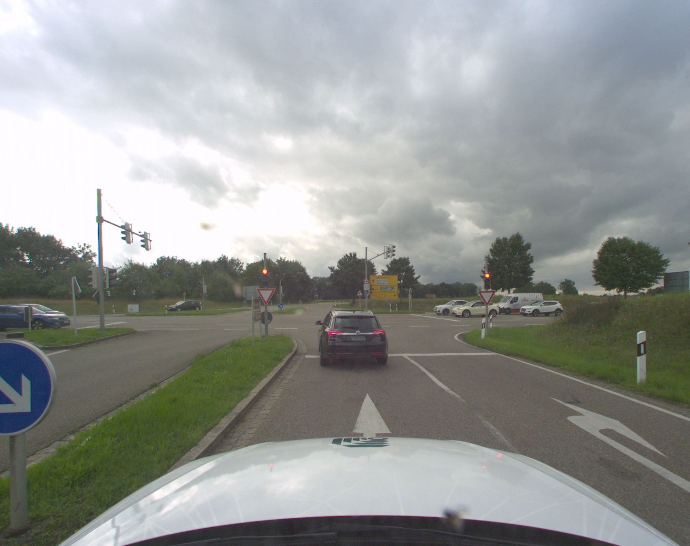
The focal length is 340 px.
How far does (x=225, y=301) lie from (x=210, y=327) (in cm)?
4661

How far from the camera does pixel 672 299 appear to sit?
35.1 feet

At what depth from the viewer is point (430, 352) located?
11.2 meters

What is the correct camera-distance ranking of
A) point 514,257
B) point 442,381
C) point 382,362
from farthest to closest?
point 514,257, point 382,362, point 442,381

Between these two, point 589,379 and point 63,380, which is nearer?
point 63,380

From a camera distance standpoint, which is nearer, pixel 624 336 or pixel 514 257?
pixel 624 336

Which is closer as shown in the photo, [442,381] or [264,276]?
[442,381]

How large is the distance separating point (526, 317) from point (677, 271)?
3587 centimetres

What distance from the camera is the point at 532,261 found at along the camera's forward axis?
48.3 meters

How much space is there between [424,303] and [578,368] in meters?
48.2

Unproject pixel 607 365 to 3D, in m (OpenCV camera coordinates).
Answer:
(6.04, 2.10, 7.52)

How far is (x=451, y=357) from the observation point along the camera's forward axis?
10.1m

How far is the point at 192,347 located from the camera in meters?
13.3

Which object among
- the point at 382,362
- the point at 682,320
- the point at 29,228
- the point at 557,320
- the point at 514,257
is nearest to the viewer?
the point at 382,362

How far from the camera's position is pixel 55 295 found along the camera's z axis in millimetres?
54246

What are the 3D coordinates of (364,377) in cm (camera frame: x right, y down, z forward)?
(45, 230, 744)

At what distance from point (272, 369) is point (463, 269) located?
40.2 ft

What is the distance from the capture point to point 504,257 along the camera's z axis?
164ft

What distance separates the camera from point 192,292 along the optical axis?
254 feet

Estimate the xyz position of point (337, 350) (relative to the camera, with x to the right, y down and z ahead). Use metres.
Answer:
(-0.18, 1.89, 8.30)

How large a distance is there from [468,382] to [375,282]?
33.7 m

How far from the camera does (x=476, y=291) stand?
1673 centimetres

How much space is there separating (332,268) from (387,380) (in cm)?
6420
